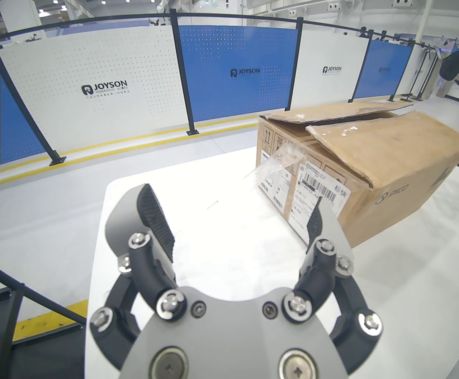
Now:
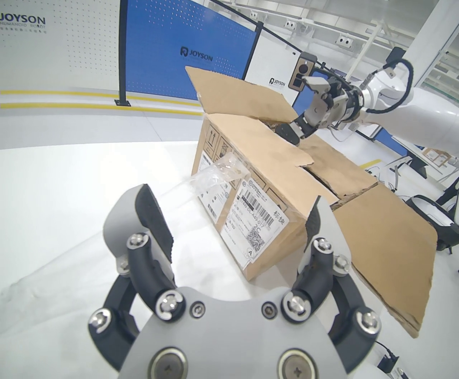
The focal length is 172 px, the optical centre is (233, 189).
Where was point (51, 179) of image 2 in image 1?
[157, 192]
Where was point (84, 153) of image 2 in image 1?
[174, 171]
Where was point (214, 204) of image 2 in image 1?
[278, 195]
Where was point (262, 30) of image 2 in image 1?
[304, 24]
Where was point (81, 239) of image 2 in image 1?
[181, 230]
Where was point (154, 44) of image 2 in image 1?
[208, 76]
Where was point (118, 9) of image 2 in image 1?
[176, 57]
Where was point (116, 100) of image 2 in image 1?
[187, 131]
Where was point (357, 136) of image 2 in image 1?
[449, 102]
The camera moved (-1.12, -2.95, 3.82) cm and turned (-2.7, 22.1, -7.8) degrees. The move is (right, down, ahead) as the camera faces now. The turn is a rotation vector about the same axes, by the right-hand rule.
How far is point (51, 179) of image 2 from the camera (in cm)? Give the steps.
Same point in image 1: (157, 192)
Lens distortion: too large to triangulate
Estimated depth ≈ 27.9 cm
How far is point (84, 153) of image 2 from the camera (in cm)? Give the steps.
Same point in image 1: (174, 171)
Lens distortion: too large to triangulate
Estimated depth ≈ 34.5 cm
